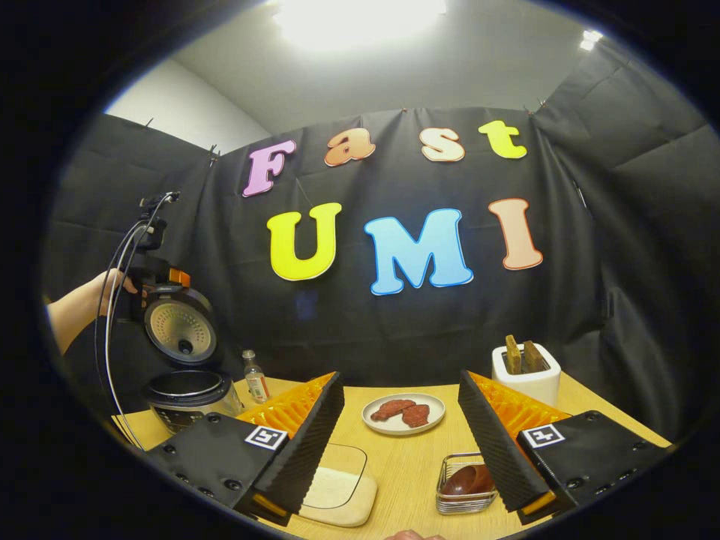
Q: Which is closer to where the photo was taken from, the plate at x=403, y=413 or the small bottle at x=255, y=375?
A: The plate.
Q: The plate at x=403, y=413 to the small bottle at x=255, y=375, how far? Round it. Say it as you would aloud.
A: Forty-four centimetres.
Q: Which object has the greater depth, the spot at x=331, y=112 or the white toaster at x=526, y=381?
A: The spot at x=331, y=112.
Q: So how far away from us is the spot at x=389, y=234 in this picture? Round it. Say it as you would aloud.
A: Eighty-two centimetres.
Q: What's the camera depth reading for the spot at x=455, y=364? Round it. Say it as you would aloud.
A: Seventy-one centimetres.
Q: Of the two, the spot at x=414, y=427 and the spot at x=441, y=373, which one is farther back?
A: The spot at x=441, y=373.
